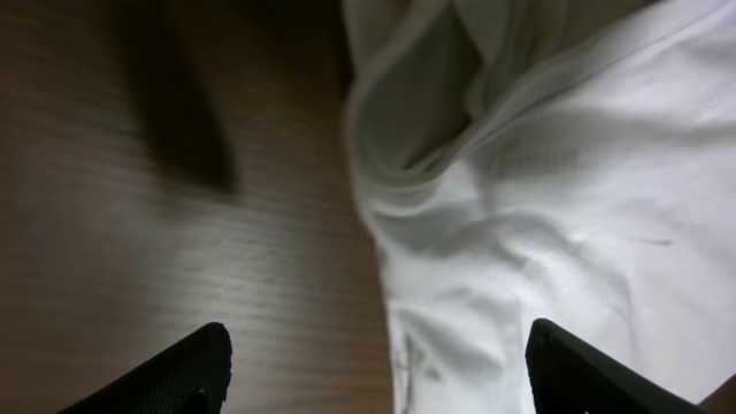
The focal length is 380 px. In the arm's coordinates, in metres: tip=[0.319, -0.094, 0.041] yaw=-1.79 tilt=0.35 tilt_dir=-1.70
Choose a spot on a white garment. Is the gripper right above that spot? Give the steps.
White garment: at (545, 185)
Spot straight below the gripper: (321, 243)
Error right in the picture ≈ 0.101 m
Error up in the picture ≈ 0.011 m
Picture right, in the arm's axes = (cos(yaw), sin(yaw)) = (cos(-1.79), sin(-1.79)) = (-0.217, -0.976)
Picture up, in the arm's axes = (-sin(yaw), cos(yaw)) = (0.976, -0.217)
Move = error right × picture right + error up × picture up = 0.101 × (-0.217, -0.976) + 0.011 × (0.976, -0.217) = (-0.011, -0.101) m
Goal = tip + move = (0.319, -0.094) + (-0.011, -0.101) = (0.308, -0.195) m
Distance to move = √((-0.011)² + (-0.101)²) = 0.102 m
Lined up (within 0.02 m)? 0.102 ≥ 0.02, so no
